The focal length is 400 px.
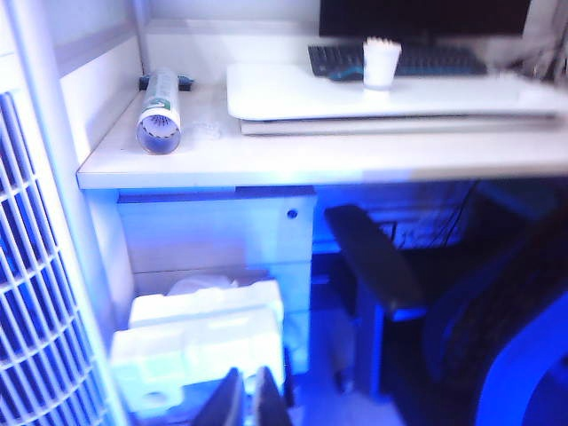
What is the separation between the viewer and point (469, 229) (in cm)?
149.2

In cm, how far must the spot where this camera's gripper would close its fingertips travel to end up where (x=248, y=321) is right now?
69.1

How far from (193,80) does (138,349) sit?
2.394 feet

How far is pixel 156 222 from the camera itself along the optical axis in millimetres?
878

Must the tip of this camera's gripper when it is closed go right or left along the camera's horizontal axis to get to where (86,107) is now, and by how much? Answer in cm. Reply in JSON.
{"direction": "left", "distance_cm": 33.8}

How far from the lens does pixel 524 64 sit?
1249mm

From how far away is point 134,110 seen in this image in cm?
92.1

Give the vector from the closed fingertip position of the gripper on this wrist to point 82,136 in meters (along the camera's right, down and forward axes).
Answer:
(-0.333, -0.165, 0.568)

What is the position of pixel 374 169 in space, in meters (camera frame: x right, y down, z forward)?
(0.142, -0.075, 0.685)

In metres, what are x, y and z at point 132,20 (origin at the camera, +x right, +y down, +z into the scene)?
(-0.398, -0.485, 1.015)

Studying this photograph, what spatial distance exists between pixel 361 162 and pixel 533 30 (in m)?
0.932

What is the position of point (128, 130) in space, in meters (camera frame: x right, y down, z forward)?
(-0.325, -0.166, 0.806)

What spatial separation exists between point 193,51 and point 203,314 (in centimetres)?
72.4

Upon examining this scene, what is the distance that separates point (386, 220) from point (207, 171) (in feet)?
3.337

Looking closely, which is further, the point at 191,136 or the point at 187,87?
the point at 187,87

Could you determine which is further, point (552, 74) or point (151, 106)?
point (552, 74)

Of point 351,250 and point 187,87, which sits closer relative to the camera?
point 351,250

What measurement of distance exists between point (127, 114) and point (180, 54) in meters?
0.304

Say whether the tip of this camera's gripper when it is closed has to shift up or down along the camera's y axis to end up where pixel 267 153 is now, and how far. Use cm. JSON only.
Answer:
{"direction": "up", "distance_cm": 14.7}

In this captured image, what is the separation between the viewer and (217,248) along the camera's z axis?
93.9 centimetres

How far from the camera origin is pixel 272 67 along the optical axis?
3.582 ft

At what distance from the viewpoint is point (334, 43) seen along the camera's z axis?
1116 millimetres

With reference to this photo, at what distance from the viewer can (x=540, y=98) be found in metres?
0.870

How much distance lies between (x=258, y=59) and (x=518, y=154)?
725mm

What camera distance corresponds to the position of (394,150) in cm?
75.3
